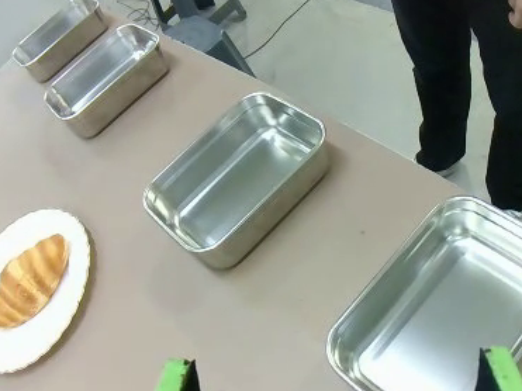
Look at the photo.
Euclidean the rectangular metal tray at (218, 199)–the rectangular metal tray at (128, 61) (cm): 36.7
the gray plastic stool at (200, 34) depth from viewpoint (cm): 155.4
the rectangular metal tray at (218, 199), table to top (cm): 5.4
